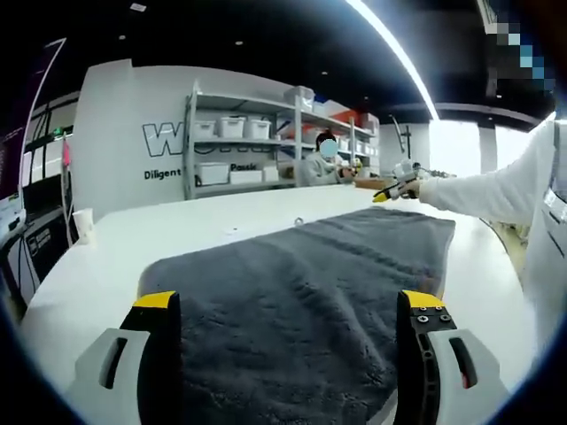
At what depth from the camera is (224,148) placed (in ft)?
8.38

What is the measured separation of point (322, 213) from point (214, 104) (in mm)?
2317

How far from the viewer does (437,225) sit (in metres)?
0.41

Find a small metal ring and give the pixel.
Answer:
[299, 220]

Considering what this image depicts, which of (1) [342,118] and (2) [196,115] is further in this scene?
(1) [342,118]

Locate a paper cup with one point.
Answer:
(82, 227)

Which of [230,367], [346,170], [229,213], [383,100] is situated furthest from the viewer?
[383,100]

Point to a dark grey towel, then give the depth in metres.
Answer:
(301,284), 0.214 metres

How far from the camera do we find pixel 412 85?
259.0 cm

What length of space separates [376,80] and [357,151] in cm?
165.0

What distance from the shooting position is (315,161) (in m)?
1.76

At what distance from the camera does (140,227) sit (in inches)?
16.65

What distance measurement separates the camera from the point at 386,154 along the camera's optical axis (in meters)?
5.37

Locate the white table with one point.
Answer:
(107, 266)

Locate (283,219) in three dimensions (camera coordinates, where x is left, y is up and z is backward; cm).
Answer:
(1.2, -2.0, -52.2)

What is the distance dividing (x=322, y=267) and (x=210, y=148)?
264.3 centimetres

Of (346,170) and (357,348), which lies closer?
(357,348)

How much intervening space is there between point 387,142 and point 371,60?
148.85 inches

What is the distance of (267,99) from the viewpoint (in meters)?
2.87

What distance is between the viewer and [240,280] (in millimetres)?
222

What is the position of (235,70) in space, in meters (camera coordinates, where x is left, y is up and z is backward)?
(0.863, 2.338, -2.371)
